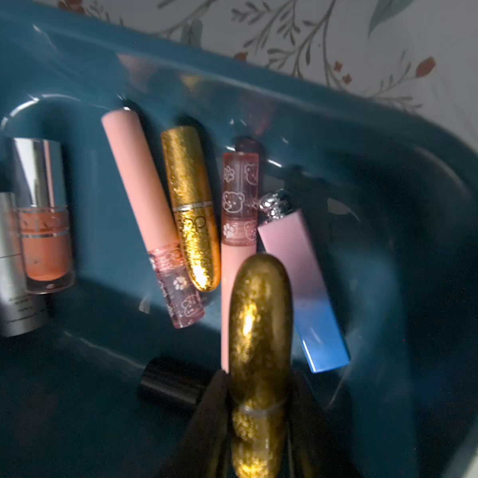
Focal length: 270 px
[request] Need the farther of the dark teal plastic storage box at pixel x=28, y=405 and the pink gloss tube at pixel x=121, y=123 from the camera.
[reply] dark teal plastic storage box
[request] Could a parallel gripper set to 0.03 metres close around the pink gloss tube at pixel x=121, y=123?
[reply] Yep.
[request] Before I do anything, I need to know how wide the slim gold tube at pixel x=193, y=216 is. Measure in m. Just the number.
[reply] 0.018
[request] What's the depth to the slim gold tube at pixel x=193, y=216, in m? Just the number.
[reply] 0.123
